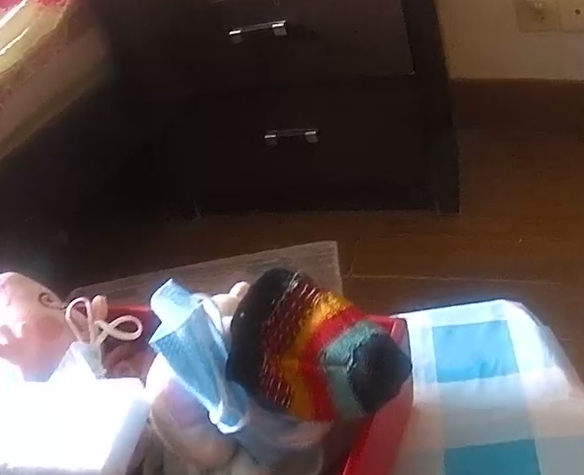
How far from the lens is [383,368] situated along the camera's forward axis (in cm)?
27.6

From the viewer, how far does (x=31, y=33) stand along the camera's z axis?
88.1cm

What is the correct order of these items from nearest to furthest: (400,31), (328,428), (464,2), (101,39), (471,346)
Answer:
(328,428)
(471,346)
(400,31)
(101,39)
(464,2)

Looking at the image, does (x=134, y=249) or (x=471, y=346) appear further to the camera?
(x=134, y=249)

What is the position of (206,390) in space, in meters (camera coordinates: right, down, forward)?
(-0.035, 0.064, 0.272)

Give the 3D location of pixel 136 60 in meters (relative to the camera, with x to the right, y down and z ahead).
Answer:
(-0.247, -0.306, 1.074)

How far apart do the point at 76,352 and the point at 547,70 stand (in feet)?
3.880

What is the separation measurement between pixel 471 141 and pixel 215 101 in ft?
1.729

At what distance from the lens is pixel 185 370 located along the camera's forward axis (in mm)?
269

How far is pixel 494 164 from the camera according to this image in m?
1.204

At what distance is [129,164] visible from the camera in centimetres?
119.5

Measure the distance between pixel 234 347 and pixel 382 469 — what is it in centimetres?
10.9

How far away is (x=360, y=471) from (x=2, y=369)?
22.4 cm

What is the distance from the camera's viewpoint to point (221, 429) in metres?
0.277

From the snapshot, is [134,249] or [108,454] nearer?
[108,454]

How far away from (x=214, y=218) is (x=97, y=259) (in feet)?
0.727

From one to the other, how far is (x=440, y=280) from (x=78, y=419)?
2.354 ft

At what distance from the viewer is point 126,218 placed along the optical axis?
1.228m

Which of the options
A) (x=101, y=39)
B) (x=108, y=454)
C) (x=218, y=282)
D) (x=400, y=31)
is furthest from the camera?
(x=101, y=39)

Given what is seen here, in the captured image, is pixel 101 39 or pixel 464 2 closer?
pixel 101 39

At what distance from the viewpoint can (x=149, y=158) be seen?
3.881ft

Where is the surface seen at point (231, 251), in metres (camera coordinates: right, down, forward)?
(-0.100, 0.023, 1.093)

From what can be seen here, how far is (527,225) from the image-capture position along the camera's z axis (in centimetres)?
101.1
